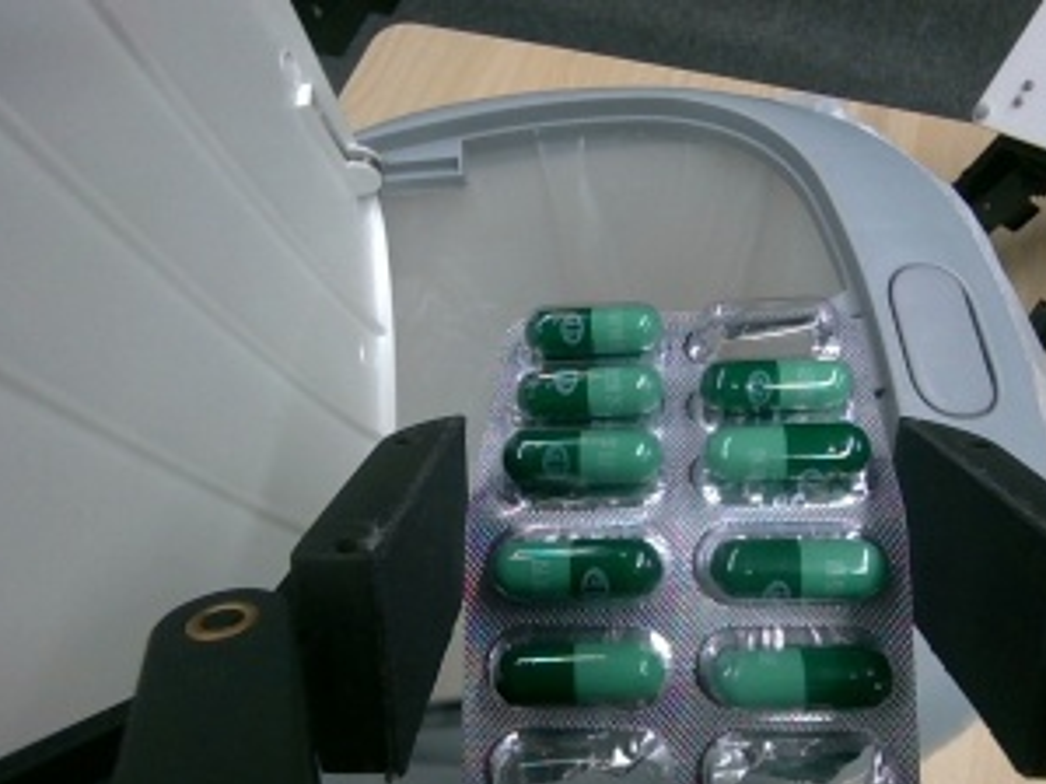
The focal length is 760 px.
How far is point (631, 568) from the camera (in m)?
0.082
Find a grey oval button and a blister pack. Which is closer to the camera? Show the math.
Grey oval button: at (942, 348), depth ≈ 17.9 cm
Blister pack: at (690, 684), depth ≈ 8.1 cm
Compare the depths: 8.1 < 17.9
Closer: blister pack
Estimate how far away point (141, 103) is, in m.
0.128
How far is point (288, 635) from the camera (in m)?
0.063
